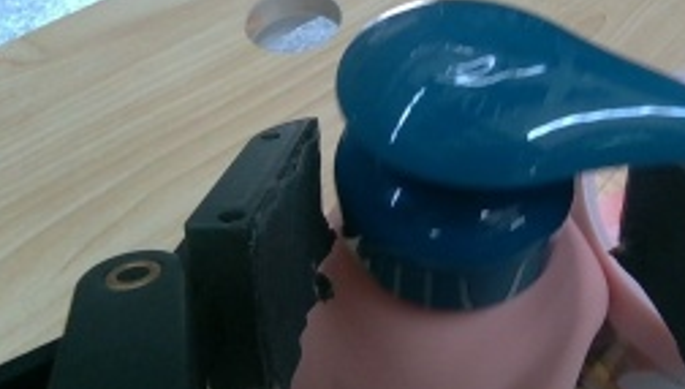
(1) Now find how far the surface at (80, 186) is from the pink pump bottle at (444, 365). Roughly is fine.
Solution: 20 centimeters.
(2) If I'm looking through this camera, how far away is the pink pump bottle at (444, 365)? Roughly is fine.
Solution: 11 centimeters.
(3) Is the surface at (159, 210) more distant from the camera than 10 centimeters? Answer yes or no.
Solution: Yes.
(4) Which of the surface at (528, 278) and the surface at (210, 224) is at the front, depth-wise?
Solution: The surface at (210, 224).
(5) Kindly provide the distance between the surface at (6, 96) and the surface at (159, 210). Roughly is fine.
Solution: 11 centimeters.
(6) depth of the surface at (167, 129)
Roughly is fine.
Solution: 27 centimeters.
